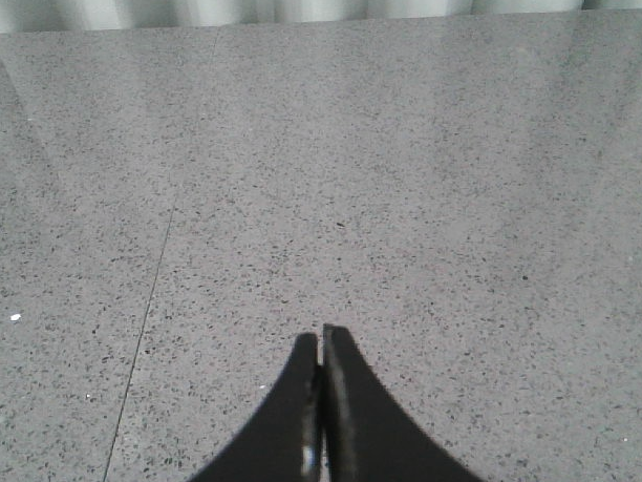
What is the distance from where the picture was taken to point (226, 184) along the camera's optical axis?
1.321ft

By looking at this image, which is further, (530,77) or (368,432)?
(530,77)

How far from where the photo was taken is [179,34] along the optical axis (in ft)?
1.977

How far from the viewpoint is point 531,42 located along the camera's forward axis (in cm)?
57.2

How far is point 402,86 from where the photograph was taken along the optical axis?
0.508 meters

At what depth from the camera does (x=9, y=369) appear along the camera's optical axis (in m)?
0.289

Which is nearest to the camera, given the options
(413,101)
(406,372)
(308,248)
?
(406,372)

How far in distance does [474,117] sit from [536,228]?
146 millimetres

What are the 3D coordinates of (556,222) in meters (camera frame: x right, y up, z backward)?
(0.166, 0.013, -0.368)

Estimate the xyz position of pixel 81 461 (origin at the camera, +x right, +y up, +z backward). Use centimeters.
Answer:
(-11.5, -10.6, -25.2)

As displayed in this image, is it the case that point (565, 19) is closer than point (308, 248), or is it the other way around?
point (308, 248)

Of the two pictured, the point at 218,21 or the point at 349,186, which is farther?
the point at 218,21

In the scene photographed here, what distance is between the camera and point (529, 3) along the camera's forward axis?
63.2 cm

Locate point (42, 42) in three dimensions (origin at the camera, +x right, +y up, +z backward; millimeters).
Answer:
(-321, 229, -591)

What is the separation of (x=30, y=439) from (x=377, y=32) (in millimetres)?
525

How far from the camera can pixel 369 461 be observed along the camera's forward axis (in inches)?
2.66

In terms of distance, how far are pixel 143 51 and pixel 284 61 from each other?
0.162 metres

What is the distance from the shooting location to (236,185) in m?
0.401

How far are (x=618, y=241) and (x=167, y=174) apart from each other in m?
0.333

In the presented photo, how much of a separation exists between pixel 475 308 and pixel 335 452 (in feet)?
0.799

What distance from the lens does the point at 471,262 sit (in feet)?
1.121

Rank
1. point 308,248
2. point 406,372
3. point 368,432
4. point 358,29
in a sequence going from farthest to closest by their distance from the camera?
point 358,29, point 308,248, point 406,372, point 368,432
